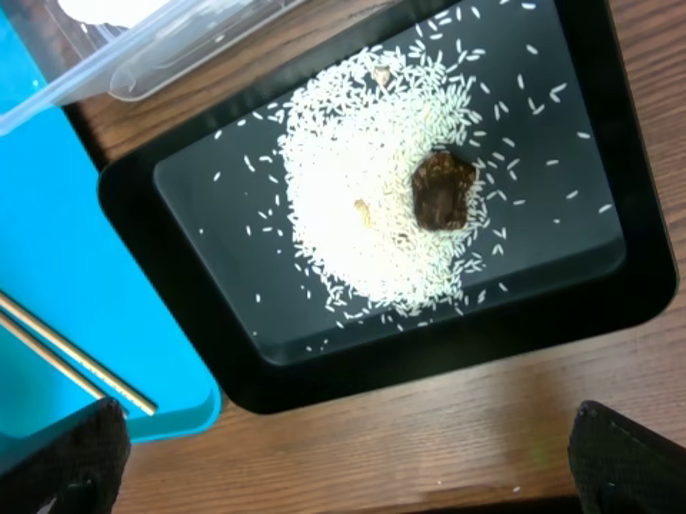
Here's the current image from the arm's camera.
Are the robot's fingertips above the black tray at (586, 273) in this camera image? No.
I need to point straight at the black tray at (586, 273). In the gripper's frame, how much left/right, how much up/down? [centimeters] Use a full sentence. The sideways and vertical offset from the gripper's axis to the black tray at (586, 273) is 13.7 cm right and 4.9 cm down.
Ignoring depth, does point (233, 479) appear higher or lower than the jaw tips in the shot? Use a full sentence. In the shot, point (233, 479) appears lower than the jaw tips.
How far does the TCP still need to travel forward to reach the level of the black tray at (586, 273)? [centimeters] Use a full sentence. In the pointing direction, the distance still to close between the jaws and the black tray is 16.7 cm.
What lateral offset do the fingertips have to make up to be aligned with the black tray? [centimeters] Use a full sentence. The side offset from the fingertips to the black tray works out to 13.7 cm right.
